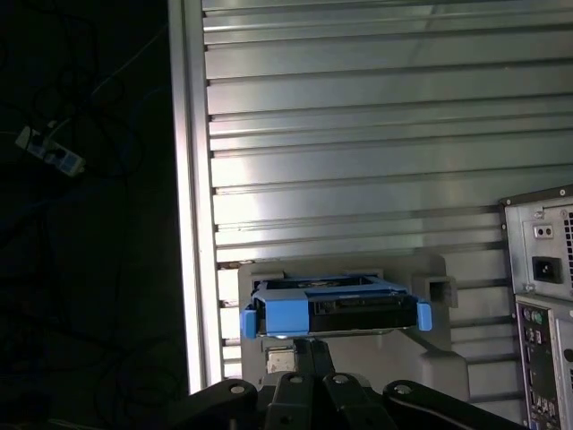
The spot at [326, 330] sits 8.5 in from the camera.
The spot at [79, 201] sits 46.6 in from the camera.
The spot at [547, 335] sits 12.6 in from the camera.
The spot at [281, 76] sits 15.1 in from the camera.
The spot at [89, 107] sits 47.6 in from the camera.
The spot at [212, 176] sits 14.8 in from the camera.
